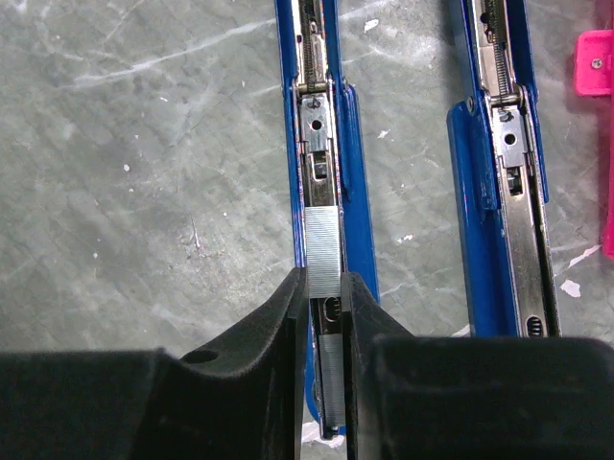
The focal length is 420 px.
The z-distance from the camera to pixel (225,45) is 19.3 centimeters.
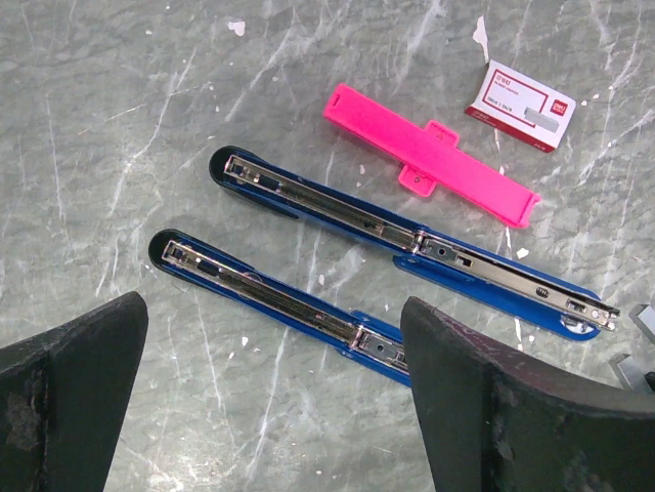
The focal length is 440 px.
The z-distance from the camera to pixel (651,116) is 34.5 centimeters.
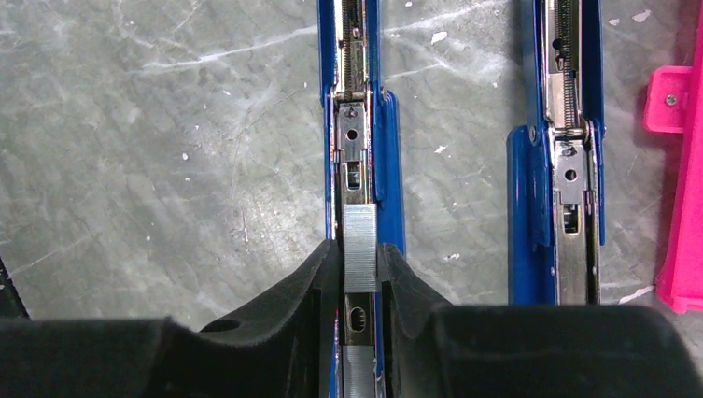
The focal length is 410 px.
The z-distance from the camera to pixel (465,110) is 17.2 centimeters.
